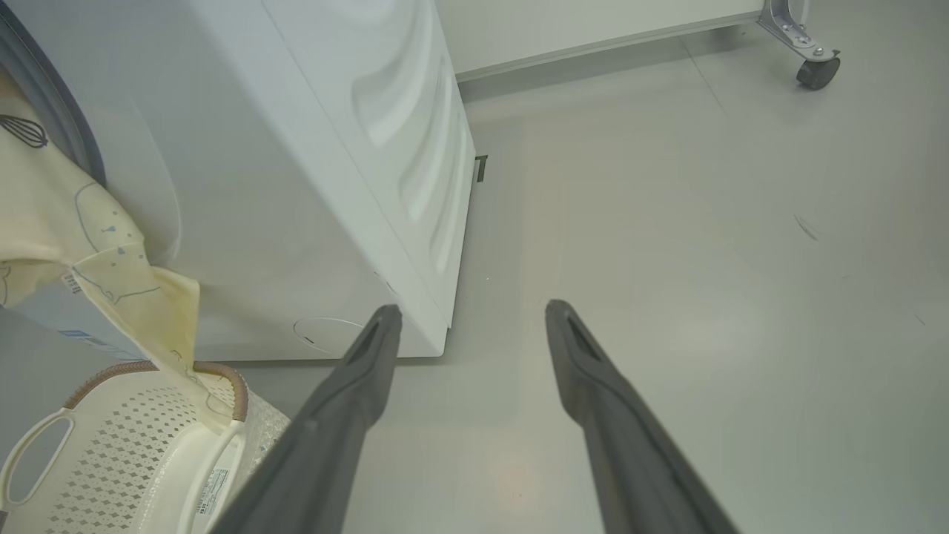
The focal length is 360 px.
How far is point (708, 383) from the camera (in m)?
0.38
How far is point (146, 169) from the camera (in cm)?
26.5
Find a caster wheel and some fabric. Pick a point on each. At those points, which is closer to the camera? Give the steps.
Caster wheel: at (815, 75), depth ≈ 60.2 cm
Fabric: at (70, 232), depth ≈ 27.2 cm
Comparison: 27.2 < 60.2
Closer to the camera: fabric
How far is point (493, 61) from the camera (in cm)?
78.5
